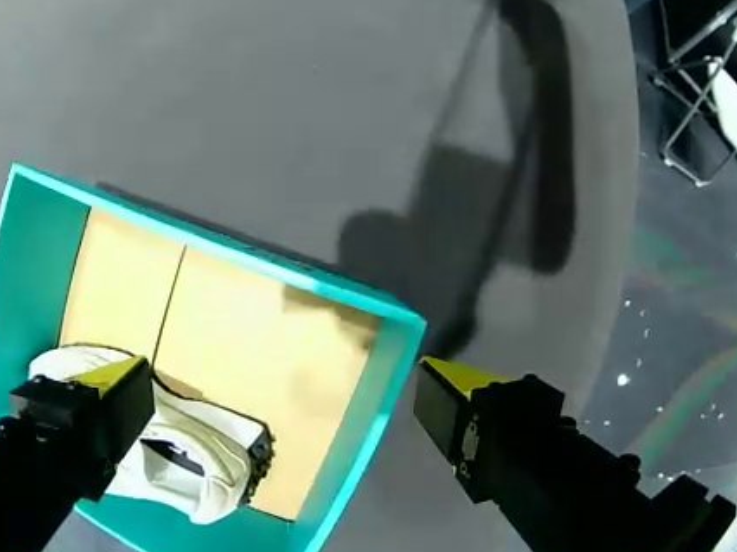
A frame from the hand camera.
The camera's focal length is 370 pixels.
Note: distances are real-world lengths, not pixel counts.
**Question:** What's the length of the vector from the point at (109, 296) to the point at (533, 307)? Roughly is fine. Write numbers in words.
**Answer:** forty-seven centimetres

**Question:** camera distance: the point at (409, 237) less than the point at (303, 545)? True or false?
**Answer:** false

**Question:** Based on this photo, what's the distance between the point at (409, 237) and the point at (35, 248)? Roughly is fine. Write numbers in words.
**Answer:** thirty-nine centimetres

